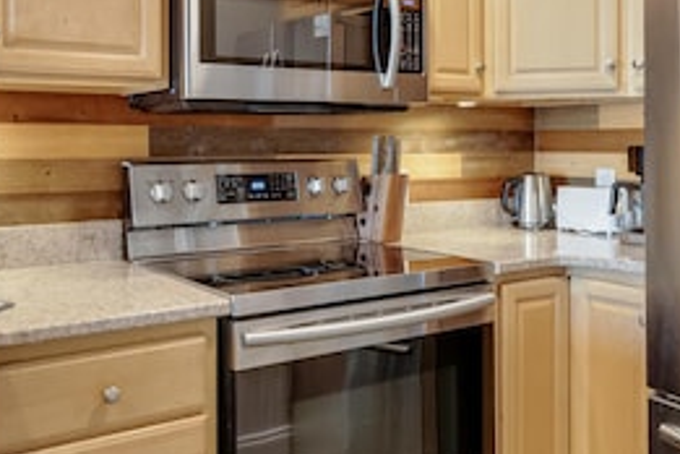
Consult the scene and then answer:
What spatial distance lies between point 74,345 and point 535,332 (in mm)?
1260

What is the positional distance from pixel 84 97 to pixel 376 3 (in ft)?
2.75

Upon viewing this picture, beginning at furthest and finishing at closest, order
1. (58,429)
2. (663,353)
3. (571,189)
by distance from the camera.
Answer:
1. (571,189)
2. (663,353)
3. (58,429)

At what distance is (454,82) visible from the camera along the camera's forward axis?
7.88 ft

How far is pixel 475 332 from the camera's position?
2.03 metres

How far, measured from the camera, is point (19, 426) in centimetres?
142

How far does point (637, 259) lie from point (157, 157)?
4.40 feet

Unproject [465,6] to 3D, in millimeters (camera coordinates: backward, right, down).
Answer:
(-2401, 393, -705)

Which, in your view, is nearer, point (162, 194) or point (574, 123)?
point (162, 194)

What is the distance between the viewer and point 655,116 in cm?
170

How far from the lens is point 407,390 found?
1923mm

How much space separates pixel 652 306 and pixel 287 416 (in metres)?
0.84

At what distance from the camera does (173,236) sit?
2.10 m

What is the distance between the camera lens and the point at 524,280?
214 centimetres

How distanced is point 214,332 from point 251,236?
2.07 ft

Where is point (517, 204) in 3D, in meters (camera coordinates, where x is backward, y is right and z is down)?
(-2.84, 0.64, -0.09)

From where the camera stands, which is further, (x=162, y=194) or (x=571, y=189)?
(x=571, y=189)

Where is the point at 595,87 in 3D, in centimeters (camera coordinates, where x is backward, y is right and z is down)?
(-242, 80, -45)

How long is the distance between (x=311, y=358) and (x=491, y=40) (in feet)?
4.17

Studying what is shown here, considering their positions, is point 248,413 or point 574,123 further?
point 574,123

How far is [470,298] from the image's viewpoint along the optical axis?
1.98 meters

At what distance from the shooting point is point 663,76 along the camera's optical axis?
5.50 ft

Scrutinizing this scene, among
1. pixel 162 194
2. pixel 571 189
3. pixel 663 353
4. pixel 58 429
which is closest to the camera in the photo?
pixel 58 429
